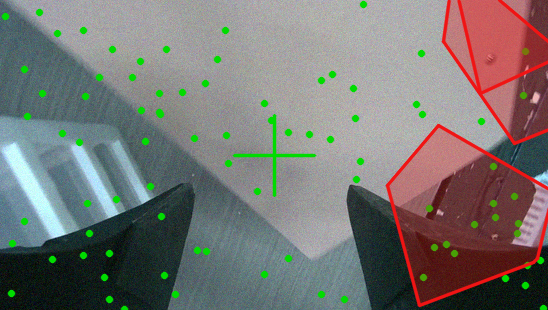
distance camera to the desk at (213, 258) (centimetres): 35.0
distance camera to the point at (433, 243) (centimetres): 7.0
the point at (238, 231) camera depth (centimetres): 34.7
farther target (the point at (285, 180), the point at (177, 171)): point at (177, 171)
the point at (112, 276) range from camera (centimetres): 7.5
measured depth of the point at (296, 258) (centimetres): 35.0
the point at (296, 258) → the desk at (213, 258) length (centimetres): 10.5
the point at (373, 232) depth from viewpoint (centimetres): 11.0
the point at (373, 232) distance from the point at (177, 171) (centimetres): 28.2
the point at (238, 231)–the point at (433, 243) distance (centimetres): 29.9
